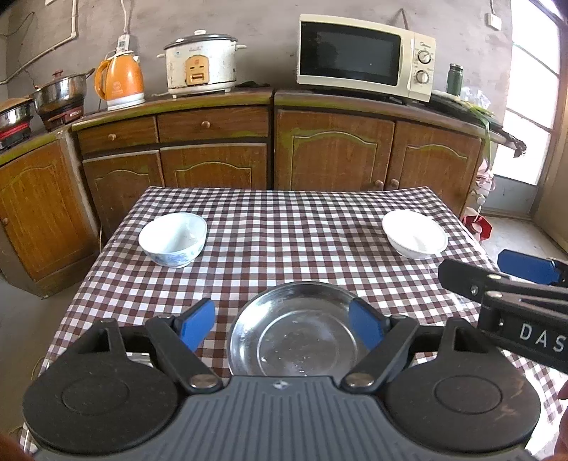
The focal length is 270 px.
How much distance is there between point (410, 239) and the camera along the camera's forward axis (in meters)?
0.545

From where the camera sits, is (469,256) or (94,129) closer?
(469,256)

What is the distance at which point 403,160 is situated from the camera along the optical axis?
781 mm

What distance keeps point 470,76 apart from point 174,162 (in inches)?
59.66

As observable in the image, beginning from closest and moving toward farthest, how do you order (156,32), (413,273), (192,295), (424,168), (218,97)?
(192,295) → (413,273) → (218,97) → (424,168) → (156,32)

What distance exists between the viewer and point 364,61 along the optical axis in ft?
2.181

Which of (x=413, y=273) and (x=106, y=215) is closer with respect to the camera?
(x=413, y=273)

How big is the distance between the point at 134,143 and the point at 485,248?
6.060 ft

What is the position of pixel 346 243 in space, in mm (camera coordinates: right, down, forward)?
(133, 5, 539)

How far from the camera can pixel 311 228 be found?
0.574 m

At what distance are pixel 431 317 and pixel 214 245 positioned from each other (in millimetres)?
431

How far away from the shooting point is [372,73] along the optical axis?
0.686 metres

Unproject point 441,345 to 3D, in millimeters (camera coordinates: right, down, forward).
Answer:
(52, 34, 69)

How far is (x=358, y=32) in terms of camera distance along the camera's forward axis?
603 millimetres

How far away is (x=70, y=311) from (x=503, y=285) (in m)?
0.546

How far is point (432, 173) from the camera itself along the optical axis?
80.0 cm

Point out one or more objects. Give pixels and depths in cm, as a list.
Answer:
- checked tablecloth (284,248): 52.0 cm

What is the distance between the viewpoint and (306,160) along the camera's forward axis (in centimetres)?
80.4
